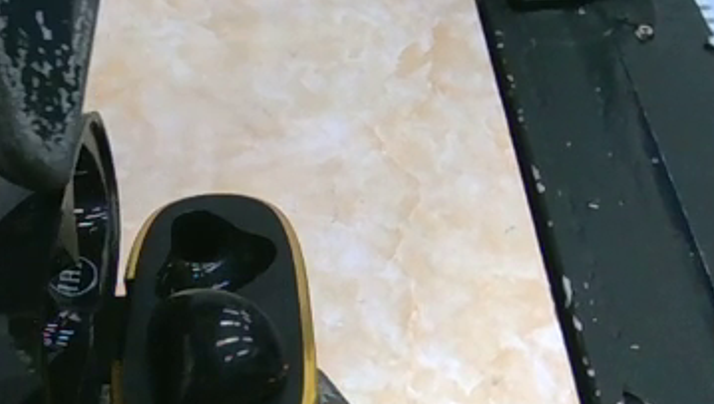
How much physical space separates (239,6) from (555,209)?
0.217m

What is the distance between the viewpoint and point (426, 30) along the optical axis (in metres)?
0.508

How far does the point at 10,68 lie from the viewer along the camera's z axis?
7.9 centimetres

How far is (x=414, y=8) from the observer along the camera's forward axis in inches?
20.44

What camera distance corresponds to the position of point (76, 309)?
0.090m

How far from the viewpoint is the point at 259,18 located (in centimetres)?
50.7

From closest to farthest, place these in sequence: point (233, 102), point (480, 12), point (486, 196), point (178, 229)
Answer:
point (178, 229), point (486, 196), point (233, 102), point (480, 12)

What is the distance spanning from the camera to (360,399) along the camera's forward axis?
0.359 metres

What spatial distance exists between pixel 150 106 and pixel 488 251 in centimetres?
19.1

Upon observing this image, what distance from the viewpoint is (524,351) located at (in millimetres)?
380

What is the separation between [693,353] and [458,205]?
0.120 metres

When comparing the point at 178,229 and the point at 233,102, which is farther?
the point at 233,102

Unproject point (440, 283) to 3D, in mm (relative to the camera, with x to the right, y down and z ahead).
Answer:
(36, 37, 399)

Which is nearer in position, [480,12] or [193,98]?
[193,98]

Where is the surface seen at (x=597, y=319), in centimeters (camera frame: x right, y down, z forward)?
(10.2, 5.2, 39.1)

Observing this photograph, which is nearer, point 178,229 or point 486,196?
point 178,229

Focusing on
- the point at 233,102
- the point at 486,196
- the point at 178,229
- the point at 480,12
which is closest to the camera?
the point at 178,229

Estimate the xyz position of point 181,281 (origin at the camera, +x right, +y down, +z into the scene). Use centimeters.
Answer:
(-2.1, 0.9, 9.9)

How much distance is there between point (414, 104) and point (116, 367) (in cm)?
38.7

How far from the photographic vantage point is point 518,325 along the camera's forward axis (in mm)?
388

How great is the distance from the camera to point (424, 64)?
0.490 m

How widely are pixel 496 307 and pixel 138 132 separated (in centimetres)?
20.1

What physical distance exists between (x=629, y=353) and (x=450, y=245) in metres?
0.089
